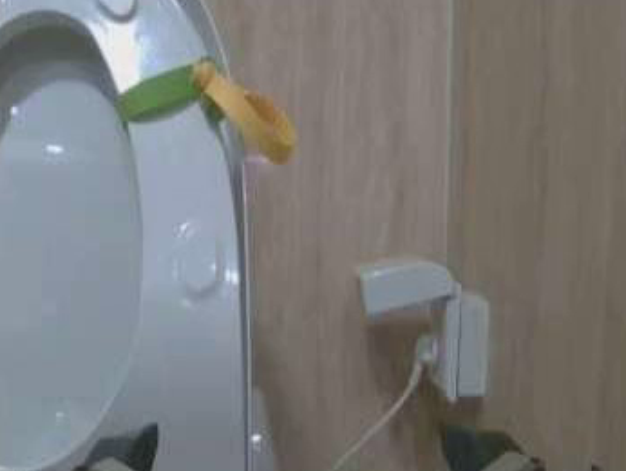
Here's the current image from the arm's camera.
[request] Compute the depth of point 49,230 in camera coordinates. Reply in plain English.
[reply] I'd say 53.8 cm.
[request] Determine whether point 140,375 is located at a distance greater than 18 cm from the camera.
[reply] Yes
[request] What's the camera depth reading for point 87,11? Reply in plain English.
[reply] Point 87,11 sits about 54.1 cm away.
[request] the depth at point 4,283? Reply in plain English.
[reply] About 52.4 cm.
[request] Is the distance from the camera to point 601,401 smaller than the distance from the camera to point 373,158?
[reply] Yes
